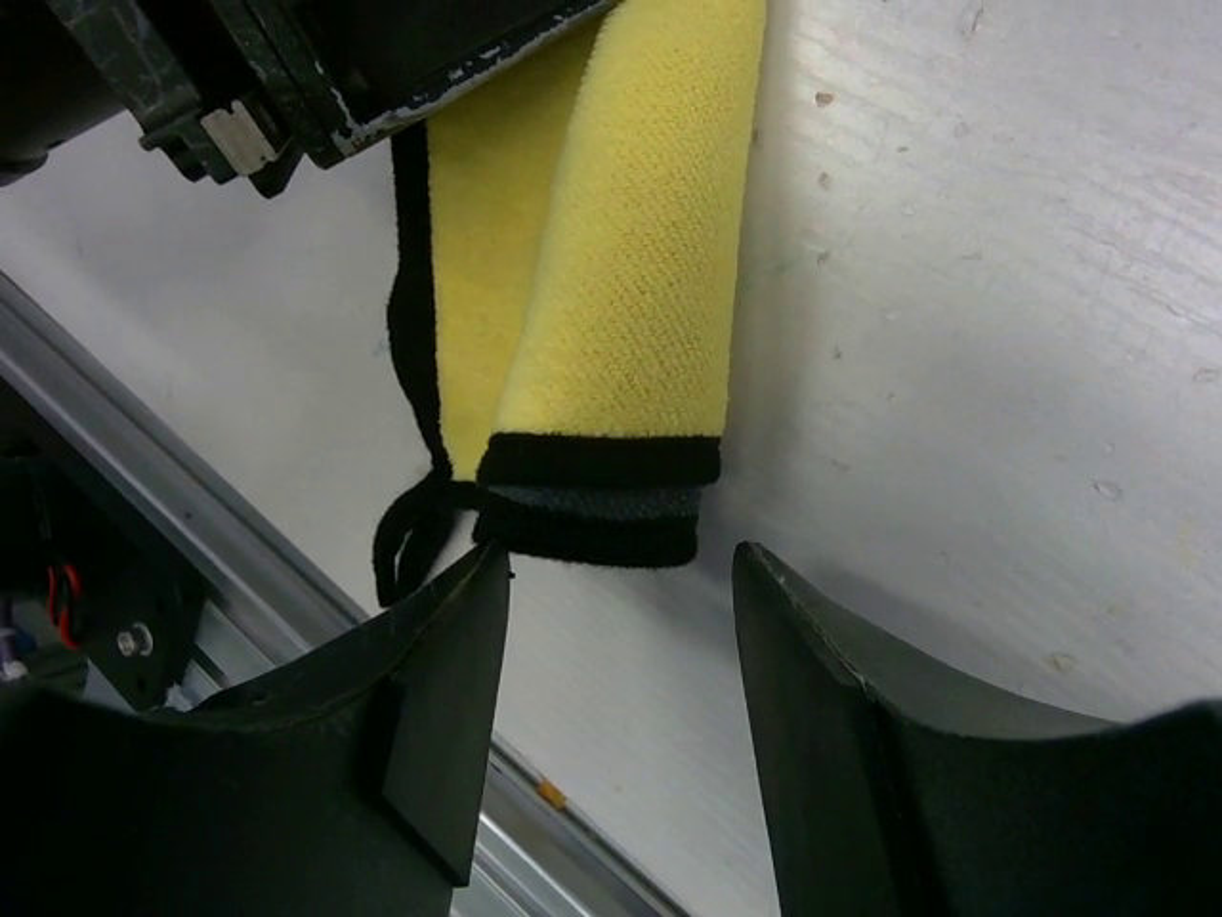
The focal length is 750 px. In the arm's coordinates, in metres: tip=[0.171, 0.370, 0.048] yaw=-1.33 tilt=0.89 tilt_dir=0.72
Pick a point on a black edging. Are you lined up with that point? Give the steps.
Black edging: pixel (527, 459)
Going straight down, the gripper lands at: (619, 560)
Gap right in the image ≈ -0.009 m
Gap up in the image ≈ 0.021 m
Image right, in the arm's axes = (cos(yaw), sin(yaw)) = (cos(-1.33), sin(-1.33)) = (0.238, -0.971)
Image up, in the arm's axes = (-sin(yaw), cos(yaw)) = (0.971, 0.238)
Move = gap right · image right + gap up · image up = -0.009 · (0.238, -0.971) + 0.021 · (0.971, 0.238) = (0.018, 0.014) m
Goal = tip + move = (0.171, 0.370) + (0.018, 0.014) = (0.189, 0.384) m
Length of the move = √(0.018² + 0.014²) = 0.023 m
Lined up (within 0.02 m)? 0.023 ≥ 0.02, so no
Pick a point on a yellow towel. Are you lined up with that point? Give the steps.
Yellow towel: pixel (562, 325)
Going straight down, the gripper lands at: (619, 560)
Gap right in the image ≈ -0.006 m
Gap up in the image ≈ 0.046 m
Image right, in the arm's axes = (cos(yaw), sin(yaw)) = (cos(-1.33), sin(-1.33)) = (0.238, -0.971)
Image up, in the arm's axes = (-sin(yaw), cos(yaw)) = (0.971, 0.238)
Move = gap right · image right + gap up · image up = -0.006 · (0.238, -0.971) + 0.046 · (0.971, 0.238) = (0.043, 0.017) m
Goal = tip + move = (0.171, 0.370) + (0.043, 0.017) = (0.214, 0.387) m
Length of the move = √(0.043² + 0.017²) = 0.046 m
Lined up (within 0.02 m)? 0.046 ≥ 0.02, so no
